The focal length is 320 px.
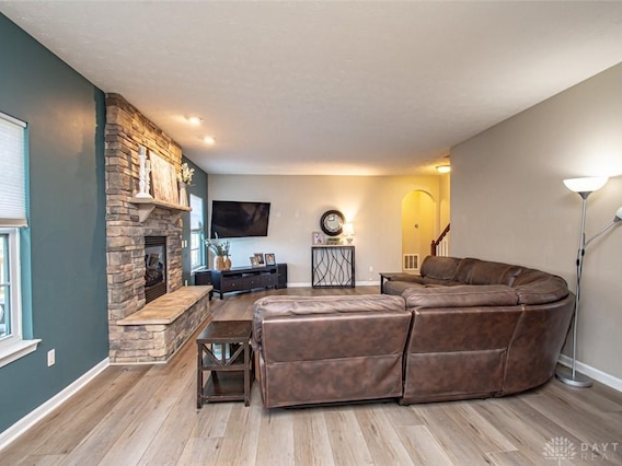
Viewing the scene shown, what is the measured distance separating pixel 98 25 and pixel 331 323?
2468mm

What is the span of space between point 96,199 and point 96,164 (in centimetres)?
33

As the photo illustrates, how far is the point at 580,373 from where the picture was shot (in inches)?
115

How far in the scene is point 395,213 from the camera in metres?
7.76

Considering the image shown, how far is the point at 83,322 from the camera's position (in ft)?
9.25

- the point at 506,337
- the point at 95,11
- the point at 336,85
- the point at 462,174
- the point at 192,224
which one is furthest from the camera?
the point at 192,224

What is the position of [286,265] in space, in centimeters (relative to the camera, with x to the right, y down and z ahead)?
(-58, 76, 753)

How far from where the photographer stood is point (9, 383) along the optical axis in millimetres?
2051

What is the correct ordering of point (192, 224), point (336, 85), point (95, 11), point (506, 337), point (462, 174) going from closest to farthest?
point (95, 11), point (506, 337), point (336, 85), point (462, 174), point (192, 224)

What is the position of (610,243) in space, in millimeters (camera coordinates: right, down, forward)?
(2543, 89, 2694)

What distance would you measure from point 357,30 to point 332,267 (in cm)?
605

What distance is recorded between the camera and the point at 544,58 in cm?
249

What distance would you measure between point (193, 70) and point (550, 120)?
3.51 metres

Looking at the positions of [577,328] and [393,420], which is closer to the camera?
[393,420]

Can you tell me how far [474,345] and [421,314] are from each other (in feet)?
1.71

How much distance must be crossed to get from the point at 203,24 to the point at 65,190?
173 cm

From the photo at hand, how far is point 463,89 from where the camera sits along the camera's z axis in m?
3.02

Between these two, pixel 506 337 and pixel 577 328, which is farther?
pixel 577 328

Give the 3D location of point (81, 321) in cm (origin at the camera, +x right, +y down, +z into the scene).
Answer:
(-198, 76, 279)

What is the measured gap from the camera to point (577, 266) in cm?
285

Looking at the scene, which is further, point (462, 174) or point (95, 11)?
point (462, 174)

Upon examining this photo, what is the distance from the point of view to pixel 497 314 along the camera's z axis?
228cm

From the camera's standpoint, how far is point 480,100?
10.8ft
